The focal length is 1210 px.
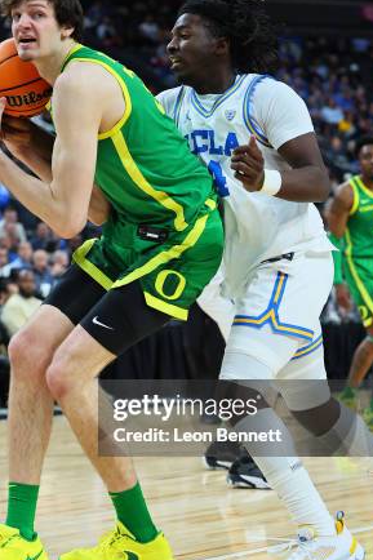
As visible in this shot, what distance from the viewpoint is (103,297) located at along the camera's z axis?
390 centimetres

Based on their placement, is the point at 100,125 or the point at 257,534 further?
the point at 257,534

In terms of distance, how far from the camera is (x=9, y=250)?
41.9 ft

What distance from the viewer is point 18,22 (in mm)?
3843

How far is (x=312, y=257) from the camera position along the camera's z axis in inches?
166

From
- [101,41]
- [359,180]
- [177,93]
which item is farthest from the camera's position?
[101,41]

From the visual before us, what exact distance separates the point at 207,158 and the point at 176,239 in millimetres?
479

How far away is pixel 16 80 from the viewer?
156 inches

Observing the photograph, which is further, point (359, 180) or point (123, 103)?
point (359, 180)

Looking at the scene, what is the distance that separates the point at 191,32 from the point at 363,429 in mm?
1540

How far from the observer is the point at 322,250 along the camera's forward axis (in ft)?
13.9

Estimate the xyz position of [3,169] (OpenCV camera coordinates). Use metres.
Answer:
(-0.56, -0.33, 3.67)

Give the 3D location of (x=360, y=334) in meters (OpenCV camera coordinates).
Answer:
(1.99, 0.63, 13.94)

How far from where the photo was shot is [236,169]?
3.74 metres

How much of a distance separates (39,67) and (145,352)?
297 inches

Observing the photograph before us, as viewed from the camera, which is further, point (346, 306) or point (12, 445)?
point (346, 306)

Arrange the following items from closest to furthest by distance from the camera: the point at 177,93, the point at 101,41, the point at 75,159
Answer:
the point at 75,159 < the point at 177,93 < the point at 101,41

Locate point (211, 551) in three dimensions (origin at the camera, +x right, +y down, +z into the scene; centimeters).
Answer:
(9, 101, 452)

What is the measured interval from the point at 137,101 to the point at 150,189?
28 centimetres

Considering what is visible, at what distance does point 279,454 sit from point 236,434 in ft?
0.66

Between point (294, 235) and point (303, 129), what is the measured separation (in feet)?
1.26

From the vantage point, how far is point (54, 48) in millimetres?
3857

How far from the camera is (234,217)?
13.8 feet
